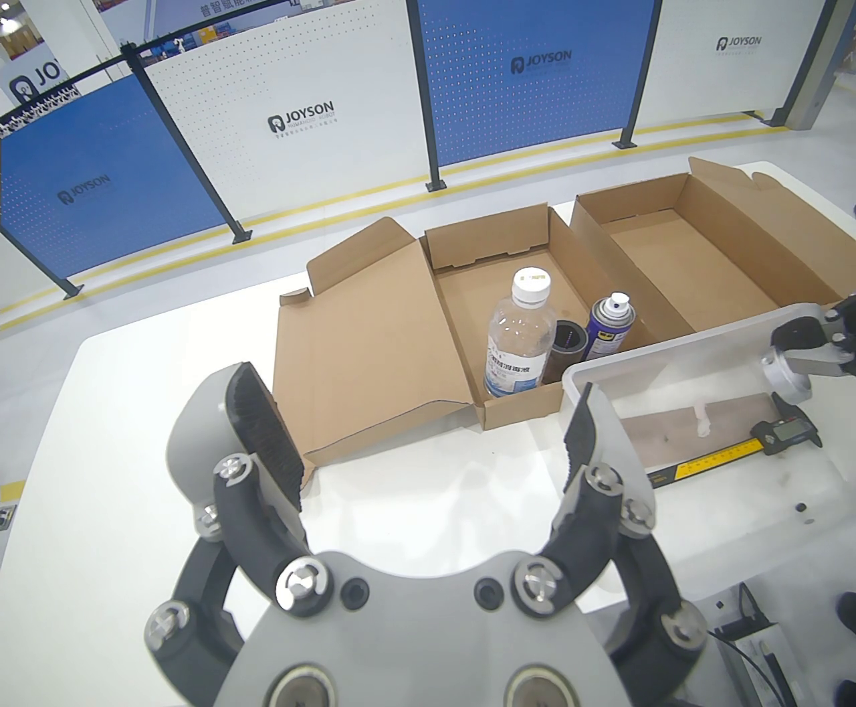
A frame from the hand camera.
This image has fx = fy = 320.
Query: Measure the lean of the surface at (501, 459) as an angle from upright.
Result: 90°.
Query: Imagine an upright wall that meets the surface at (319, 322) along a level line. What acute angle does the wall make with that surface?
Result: 75°.
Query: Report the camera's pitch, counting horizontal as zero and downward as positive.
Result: 54°.
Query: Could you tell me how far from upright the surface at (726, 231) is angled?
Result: 6°.
